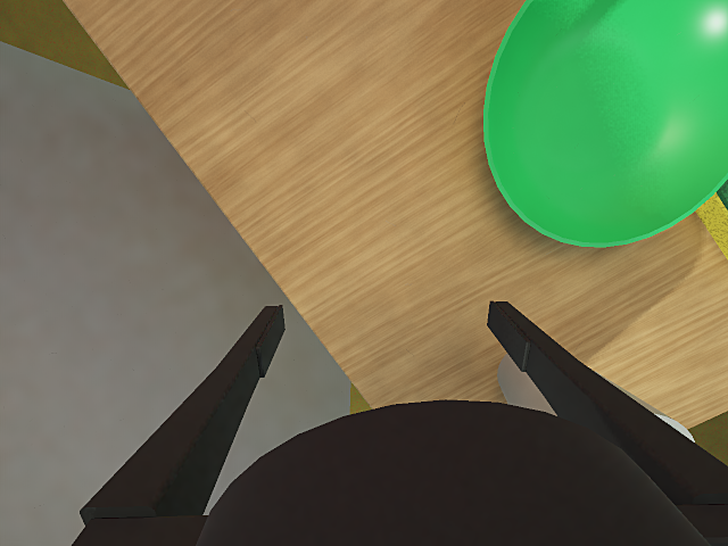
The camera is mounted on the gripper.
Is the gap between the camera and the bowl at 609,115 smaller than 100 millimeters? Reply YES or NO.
NO.
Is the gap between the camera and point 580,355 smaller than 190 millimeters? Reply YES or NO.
NO.
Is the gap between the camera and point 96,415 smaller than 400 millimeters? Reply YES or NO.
YES.
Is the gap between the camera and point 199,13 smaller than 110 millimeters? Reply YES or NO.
NO.
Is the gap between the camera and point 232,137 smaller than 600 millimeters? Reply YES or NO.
YES.
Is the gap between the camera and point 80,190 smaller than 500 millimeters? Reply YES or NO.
YES.
